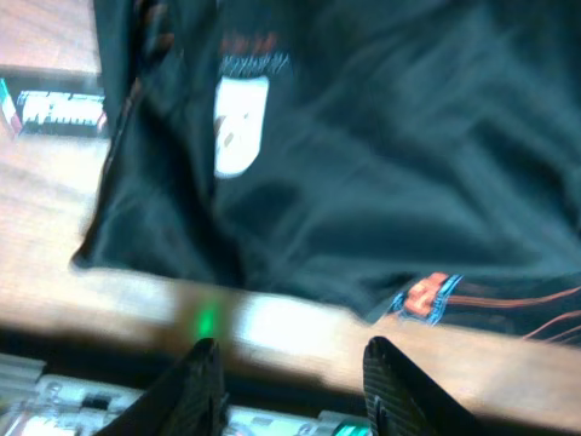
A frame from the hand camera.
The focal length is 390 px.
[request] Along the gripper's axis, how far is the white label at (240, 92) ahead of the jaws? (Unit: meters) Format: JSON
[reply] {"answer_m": 0.096}
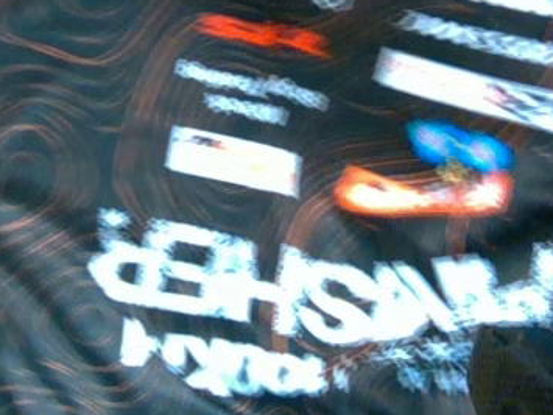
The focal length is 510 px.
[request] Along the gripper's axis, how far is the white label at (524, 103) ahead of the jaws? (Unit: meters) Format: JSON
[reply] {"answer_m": 0.231}
